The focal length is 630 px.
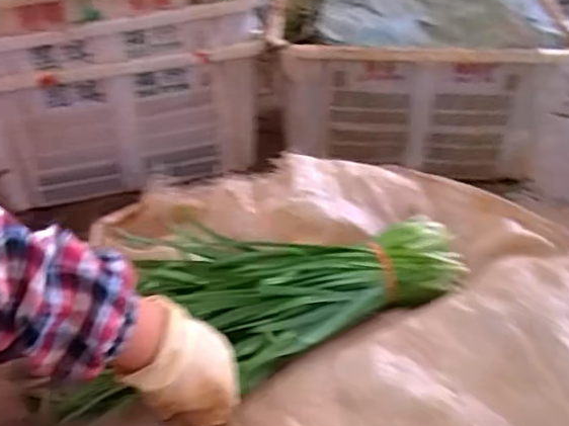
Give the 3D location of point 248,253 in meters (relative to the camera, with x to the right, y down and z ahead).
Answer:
(-0.040, 0.044, 0.705)

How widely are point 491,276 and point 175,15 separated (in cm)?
77.6

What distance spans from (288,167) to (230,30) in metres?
0.479

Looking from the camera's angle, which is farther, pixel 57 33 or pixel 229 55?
pixel 229 55

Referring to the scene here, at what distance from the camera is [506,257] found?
73.9cm

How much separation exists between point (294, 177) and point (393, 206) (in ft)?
0.449

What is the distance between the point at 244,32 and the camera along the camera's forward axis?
48.74 inches

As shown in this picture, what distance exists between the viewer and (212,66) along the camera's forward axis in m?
1.257

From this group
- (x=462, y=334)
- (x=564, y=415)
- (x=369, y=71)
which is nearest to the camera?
(x=564, y=415)

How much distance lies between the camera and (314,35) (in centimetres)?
123.5

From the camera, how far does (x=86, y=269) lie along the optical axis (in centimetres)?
43.6

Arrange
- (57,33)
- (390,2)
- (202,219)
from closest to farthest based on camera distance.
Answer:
(202,219) → (57,33) → (390,2)

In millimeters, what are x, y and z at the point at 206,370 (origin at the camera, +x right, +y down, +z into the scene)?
(-64, 128, 523)

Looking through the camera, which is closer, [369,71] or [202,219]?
[202,219]

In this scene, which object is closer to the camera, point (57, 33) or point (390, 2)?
point (57, 33)

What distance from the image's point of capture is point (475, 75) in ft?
4.027

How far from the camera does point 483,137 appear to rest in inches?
51.52

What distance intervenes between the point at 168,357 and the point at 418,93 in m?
0.929

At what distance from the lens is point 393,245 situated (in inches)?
27.90

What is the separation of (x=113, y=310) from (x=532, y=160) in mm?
1137

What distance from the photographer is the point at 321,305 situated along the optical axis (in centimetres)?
64.5

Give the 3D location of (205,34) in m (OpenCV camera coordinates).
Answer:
(-0.153, -0.344, 1.209)

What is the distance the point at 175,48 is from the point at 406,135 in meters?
0.506
